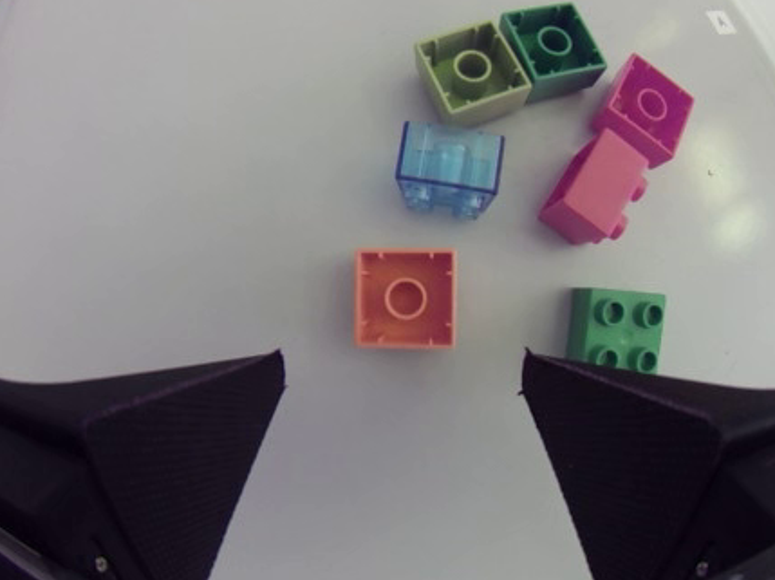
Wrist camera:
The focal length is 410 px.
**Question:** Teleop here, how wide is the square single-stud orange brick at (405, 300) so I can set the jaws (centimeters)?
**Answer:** 3.1 cm.

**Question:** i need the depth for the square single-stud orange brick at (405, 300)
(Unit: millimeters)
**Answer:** 130 mm.

